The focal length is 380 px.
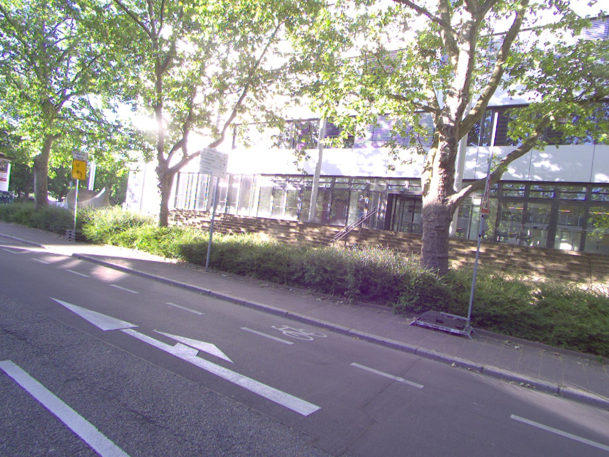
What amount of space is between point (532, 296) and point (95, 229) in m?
15.0

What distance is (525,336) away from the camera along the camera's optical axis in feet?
22.7

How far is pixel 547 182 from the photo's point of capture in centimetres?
1793

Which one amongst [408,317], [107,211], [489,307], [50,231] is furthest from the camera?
[50,231]

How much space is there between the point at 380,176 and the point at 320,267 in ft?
46.8

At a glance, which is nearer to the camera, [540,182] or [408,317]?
[408,317]

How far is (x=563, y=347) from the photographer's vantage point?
21.4 ft

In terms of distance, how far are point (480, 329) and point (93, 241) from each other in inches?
562

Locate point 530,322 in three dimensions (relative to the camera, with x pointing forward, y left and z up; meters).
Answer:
(6.97, -4.31, -1.74)

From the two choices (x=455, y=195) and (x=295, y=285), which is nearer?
(x=455, y=195)

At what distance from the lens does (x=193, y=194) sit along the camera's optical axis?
1315 inches

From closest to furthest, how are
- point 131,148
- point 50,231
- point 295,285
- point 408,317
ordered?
point 408,317
point 295,285
point 131,148
point 50,231

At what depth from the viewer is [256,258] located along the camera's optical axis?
10.9m

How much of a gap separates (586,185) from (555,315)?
13.3 metres

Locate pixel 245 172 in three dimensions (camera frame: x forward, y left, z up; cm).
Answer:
(2878, 442, 408)

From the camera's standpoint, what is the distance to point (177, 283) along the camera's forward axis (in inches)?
372

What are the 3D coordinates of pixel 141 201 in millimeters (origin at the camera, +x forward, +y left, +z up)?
(29318, 12463, 1962)

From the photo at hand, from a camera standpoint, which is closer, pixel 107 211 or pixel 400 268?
pixel 400 268

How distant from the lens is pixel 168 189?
1432cm

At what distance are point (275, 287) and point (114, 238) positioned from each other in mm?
7901

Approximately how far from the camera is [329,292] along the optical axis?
932cm

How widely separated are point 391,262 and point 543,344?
3.39m

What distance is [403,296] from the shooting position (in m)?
8.21
